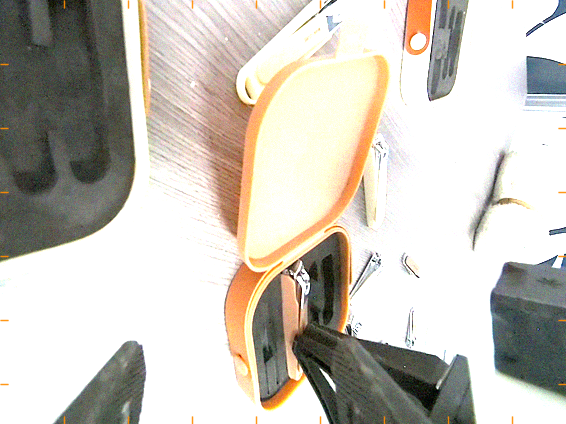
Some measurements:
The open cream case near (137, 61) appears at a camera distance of 9.3 cm.
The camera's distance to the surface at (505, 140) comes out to 72.0 cm.
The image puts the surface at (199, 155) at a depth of 14.5 cm.
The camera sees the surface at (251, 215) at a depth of 14.8 cm.
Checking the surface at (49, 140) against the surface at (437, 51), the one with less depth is the surface at (49, 140).
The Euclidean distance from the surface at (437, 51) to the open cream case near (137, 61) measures 29.6 cm.
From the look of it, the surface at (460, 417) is 16.2 cm from the camera.
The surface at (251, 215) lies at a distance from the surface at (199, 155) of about 3.7 cm.
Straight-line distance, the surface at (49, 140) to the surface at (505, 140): 83.1 cm.
